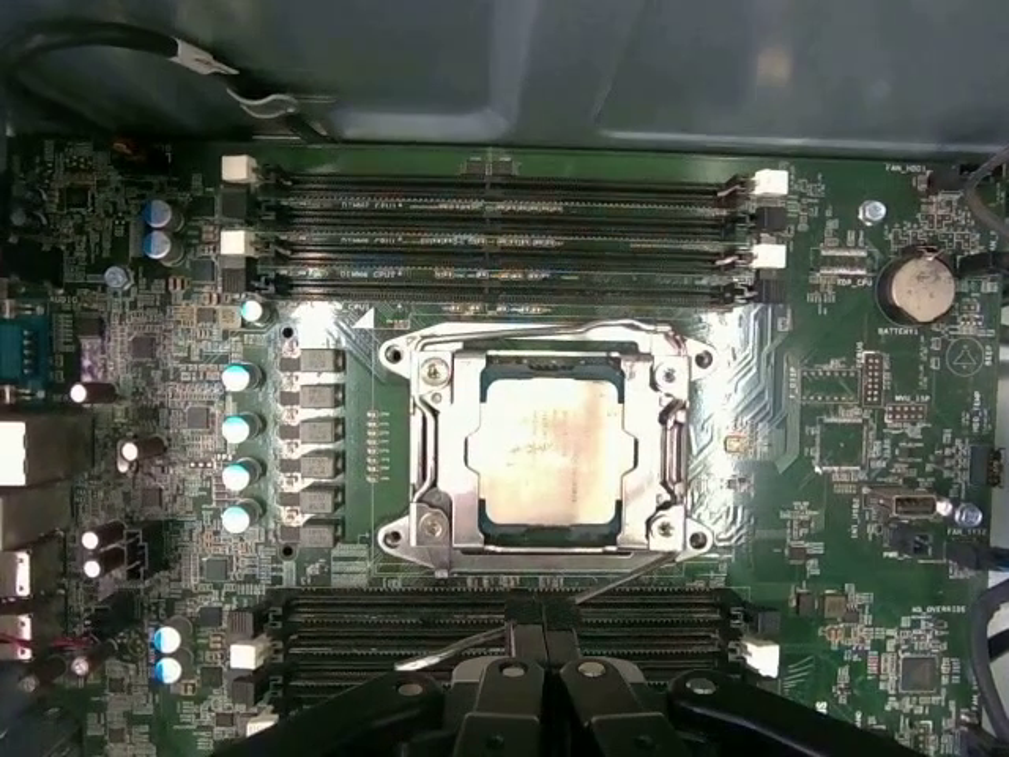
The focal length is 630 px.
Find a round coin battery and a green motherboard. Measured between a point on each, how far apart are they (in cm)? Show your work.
Round coin battery: at (913, 287), depth ≈ 18.9 cm
Green motherboard: at (820, 410), depth ≈ 19.6 cm
Offset in the image plane ≈ 4.6 cm
Depth offset = 19.6 − 18.9 = 0.7 cm
Distance = √(offset in the image plane² + depth offset²) = √(4.6² + 0.7²) = 4.7 cm
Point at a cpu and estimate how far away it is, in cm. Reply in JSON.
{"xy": [551, 458], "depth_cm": 18.5}
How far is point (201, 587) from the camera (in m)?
0.19
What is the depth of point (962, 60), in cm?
13.6
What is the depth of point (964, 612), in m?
0.20
